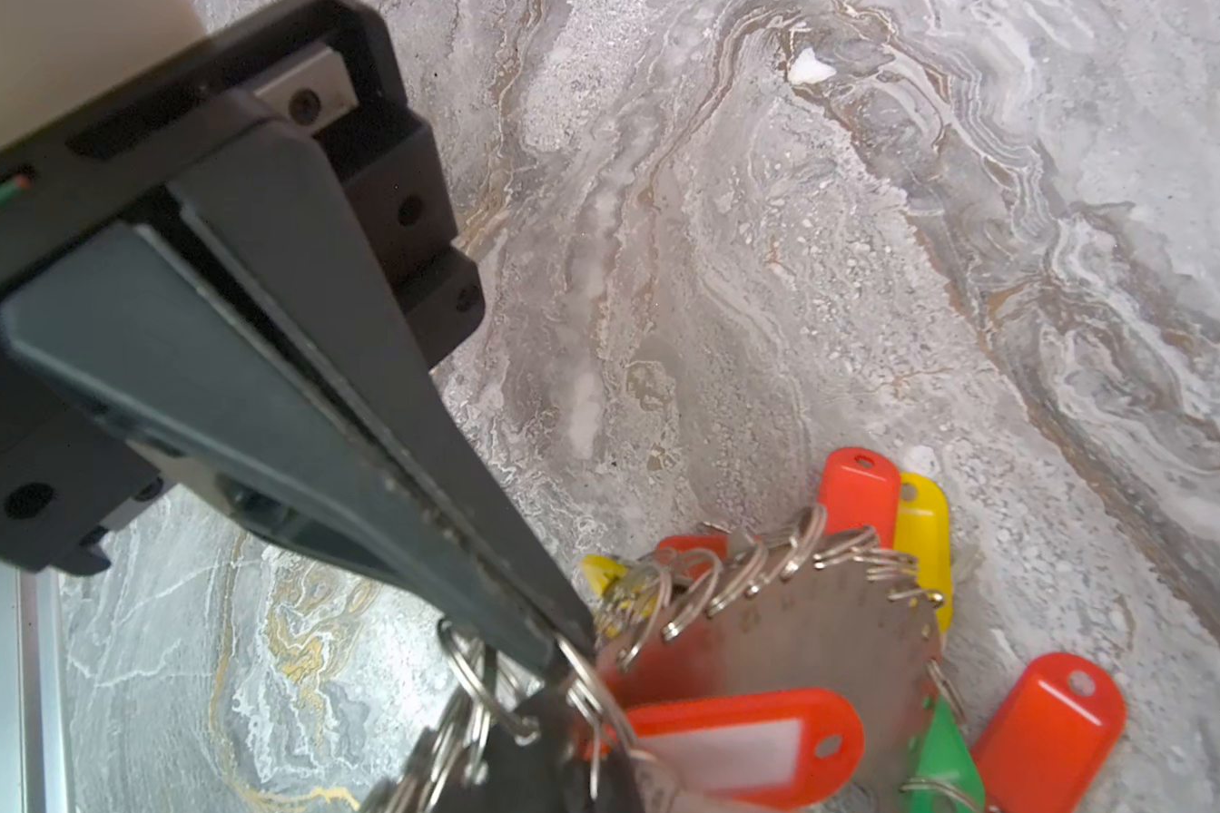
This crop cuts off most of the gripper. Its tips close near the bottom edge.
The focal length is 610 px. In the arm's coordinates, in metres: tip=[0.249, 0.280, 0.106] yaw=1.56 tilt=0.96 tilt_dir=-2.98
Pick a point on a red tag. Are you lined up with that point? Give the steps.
Red tag: pixel (744, 747)
Where the gripper would land if it went straight down: (662, 781)
Offset right in the image ≈ 0.024 m
Offset up in the image ≈ 0.005 m
Image right, in the arm's axes = (cos(yaw), sin(yaw)) = (cos(1.56), sin(1.56)) = (0.011, 1.000)
Image up, in the arm's axes = (-sin(yaw), cos(yaw)) = (-1.000, 0.011)
Move = offset right × image right + offset up × image up = 0.024 × (0.011, 1.000) + 0.005 × (-1.000, 0.011) = (-0.005, 0.024) m
Goal = tip + move = (0.249, 0.280) + (-0.005, 0.024) = (0.244, 0.304) m
Distance to move = √((-0.005)² + 0.024²) = 0.025 m
Lined up (within 0.02 m)? 0.025 ≥ 0.02, so no
